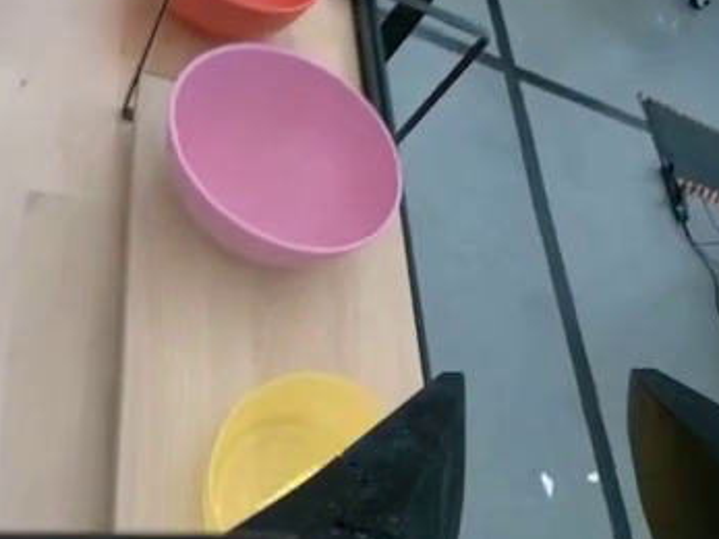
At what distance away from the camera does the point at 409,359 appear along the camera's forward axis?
475mm

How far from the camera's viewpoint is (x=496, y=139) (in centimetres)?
213.2

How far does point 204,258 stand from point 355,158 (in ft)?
0.39

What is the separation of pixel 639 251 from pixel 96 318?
2.12 meters

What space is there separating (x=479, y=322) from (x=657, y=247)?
95.9 cm

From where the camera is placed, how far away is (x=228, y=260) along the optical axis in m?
0.45

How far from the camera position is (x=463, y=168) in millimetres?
1992

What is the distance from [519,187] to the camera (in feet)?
6.81

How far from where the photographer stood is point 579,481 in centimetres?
165.0

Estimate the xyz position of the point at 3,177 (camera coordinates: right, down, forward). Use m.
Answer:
(-0.215, -0.056, 0.456)

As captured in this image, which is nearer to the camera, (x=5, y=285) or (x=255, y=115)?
(x=5, y=285)

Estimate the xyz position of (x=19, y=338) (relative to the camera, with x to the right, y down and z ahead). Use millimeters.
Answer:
(-189, 40, 417)

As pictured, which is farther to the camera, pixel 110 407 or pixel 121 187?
pixel 121 187

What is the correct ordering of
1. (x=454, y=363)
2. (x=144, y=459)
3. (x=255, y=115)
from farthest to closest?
(x=454, y=363) → (x=255, y=115) → (x=144, y=459)

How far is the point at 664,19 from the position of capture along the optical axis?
10.564ft

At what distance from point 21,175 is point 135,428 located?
0.621ft

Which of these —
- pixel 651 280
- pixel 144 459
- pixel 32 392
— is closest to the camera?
pixel 144 459

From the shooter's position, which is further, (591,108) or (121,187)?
(591,108)

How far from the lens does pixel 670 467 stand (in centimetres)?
8.0

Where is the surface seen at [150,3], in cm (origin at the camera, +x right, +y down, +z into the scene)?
(-16.3, -21.3, 57.5)

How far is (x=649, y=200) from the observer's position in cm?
240.5

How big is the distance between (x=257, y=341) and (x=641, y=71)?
291.5 centimetres

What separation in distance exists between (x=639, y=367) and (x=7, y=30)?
1.89 meters
